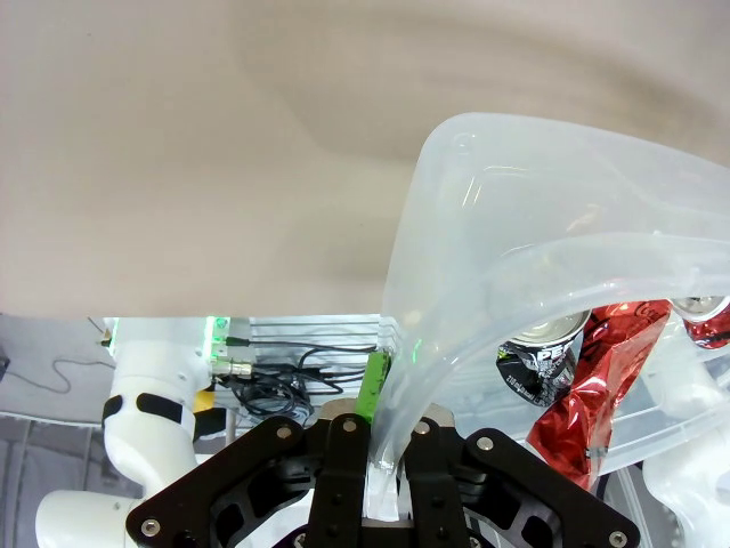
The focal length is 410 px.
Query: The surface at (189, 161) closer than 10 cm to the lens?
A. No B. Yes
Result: A.
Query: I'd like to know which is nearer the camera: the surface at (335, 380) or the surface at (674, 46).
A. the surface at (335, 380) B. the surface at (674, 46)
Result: B.
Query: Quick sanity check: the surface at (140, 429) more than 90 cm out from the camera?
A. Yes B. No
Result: B.
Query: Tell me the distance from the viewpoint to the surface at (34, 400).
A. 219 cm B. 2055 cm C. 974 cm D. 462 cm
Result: A.
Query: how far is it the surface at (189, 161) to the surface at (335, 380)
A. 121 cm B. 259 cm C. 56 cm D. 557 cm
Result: C.
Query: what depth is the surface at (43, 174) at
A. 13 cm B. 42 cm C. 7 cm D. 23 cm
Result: D.
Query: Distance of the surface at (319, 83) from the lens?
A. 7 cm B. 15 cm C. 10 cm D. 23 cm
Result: D.
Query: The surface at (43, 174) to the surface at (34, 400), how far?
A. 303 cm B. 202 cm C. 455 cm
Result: A.
